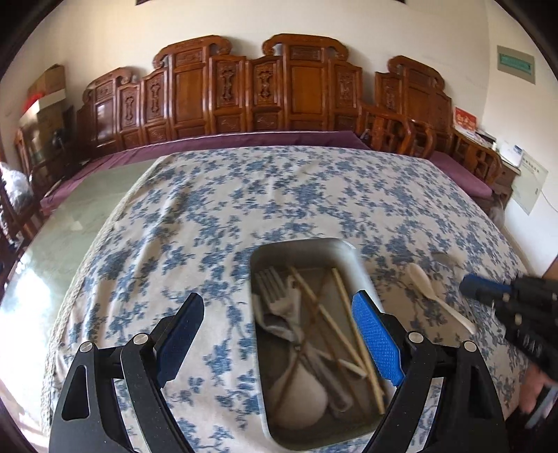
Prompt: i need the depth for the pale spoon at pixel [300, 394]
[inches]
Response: 6.0

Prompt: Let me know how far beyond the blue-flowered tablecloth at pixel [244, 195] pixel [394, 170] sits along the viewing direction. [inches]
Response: 4.9

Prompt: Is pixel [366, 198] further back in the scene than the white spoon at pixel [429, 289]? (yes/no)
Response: Yes.

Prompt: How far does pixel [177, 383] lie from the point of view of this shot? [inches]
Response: 6.5

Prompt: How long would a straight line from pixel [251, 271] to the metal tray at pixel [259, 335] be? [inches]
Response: 2.7

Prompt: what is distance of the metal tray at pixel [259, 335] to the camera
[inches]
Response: 8.1

